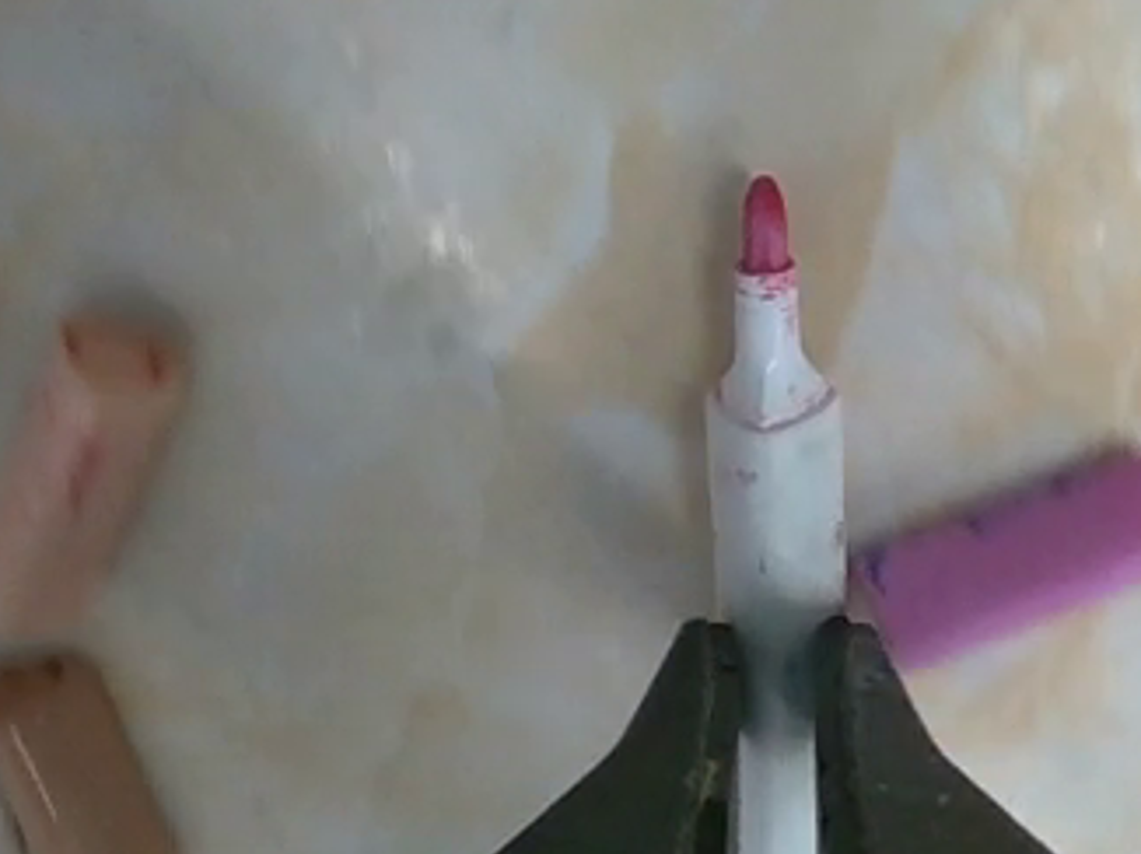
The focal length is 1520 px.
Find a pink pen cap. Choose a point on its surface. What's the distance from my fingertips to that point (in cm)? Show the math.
Where the fingertips would meet: pixel (784, 670), depth ≈ 14.9 cm
Pink pen cap: pixel (1062, 540), depth ≈ 14.2 cm
Forward = object depth - fingertip depth = 14.2 - 14.9 = -0.7 cm
Right of the fingertips ≈ 2.6 cm
Down from the fingertips ≈ -1.3 cm
Total distance = √(forward² + right² + down²) = √((-0.7)² + 2.6² + (-1.3)²) = 3.0 cm
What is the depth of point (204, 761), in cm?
16.3
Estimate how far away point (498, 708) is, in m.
0.16
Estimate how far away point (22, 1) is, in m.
0.13
